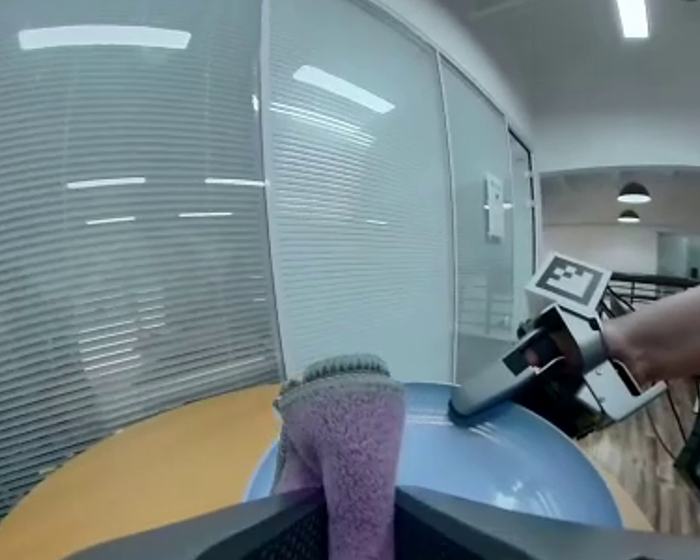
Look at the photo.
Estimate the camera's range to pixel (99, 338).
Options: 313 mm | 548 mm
548 mm
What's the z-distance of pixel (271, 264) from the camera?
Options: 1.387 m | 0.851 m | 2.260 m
0.851 m
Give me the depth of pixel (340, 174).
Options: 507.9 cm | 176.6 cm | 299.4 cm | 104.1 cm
104.1 cm
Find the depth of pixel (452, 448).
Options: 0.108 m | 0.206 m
0.206 m
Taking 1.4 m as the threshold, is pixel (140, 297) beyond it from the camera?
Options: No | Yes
No
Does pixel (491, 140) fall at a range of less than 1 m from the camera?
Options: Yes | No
No
